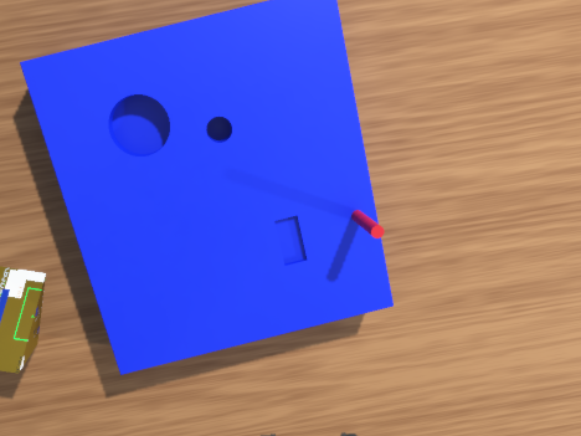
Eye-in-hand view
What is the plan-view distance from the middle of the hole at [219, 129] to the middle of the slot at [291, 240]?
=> 8.7 centimetres
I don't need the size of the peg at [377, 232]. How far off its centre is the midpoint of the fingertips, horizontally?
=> 8.6 centimetres
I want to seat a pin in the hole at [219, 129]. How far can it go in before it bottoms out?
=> 2.1 centimetres
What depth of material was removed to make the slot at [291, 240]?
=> 0.4 centimetres
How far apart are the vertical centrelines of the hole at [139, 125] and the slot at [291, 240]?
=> 12.3 centimetres
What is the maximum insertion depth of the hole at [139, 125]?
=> 1.7 centimetres
